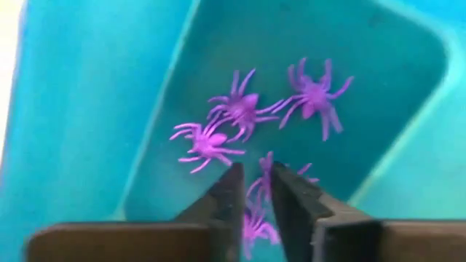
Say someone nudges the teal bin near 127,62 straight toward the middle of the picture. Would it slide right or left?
right

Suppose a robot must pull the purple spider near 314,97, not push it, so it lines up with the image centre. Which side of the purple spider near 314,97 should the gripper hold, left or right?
left

